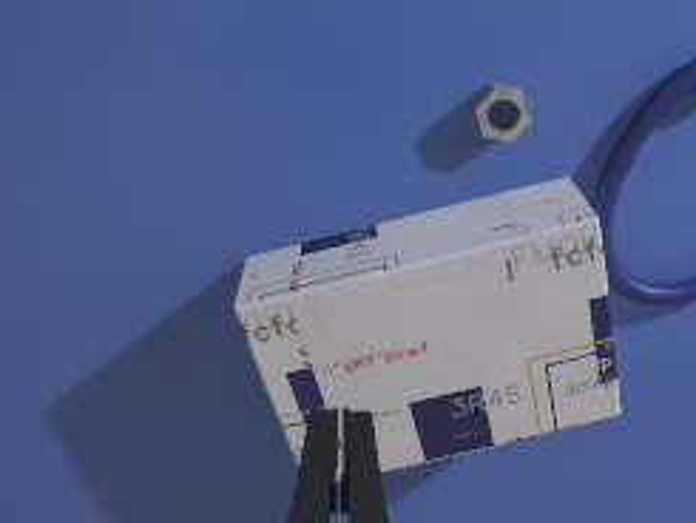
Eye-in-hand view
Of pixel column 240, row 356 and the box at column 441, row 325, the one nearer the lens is the box at column 441, row 325.
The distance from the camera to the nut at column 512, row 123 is 19.3 cm.
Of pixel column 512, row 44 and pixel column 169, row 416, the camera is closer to pixel column 512, row 44.
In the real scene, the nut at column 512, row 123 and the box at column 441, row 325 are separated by 5.4 cm, point to point.
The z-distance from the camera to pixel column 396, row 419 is 20.1 cm.
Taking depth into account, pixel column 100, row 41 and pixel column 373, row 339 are 10.3 cm apart.
